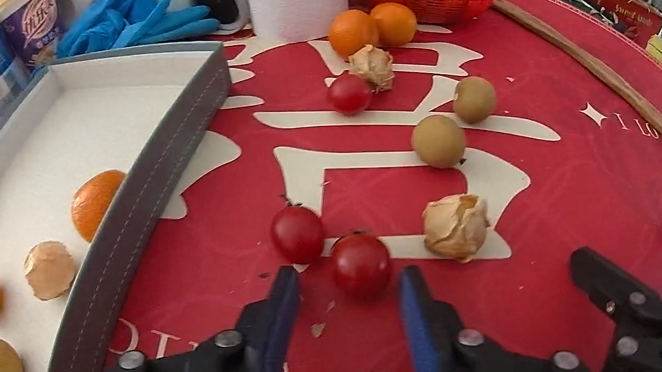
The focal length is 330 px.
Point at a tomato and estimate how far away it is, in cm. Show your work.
Position in the image: (360, 256)
Edge pixels: (360, 233), (360, 295)
Span in pixels = 295 - 233 = 62 px
Actual span: about 2.2 cm
Depth = focal length * actual span / span in pixels = 330 * 2.2 / 62 = 11.7 cm
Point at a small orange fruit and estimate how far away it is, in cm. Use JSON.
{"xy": [93, 198], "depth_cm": 11.2}
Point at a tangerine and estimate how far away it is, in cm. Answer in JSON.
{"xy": [354, 30], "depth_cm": 19.1}
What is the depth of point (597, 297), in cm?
9.9
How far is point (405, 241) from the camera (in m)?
0.138
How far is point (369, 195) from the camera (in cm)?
15.2
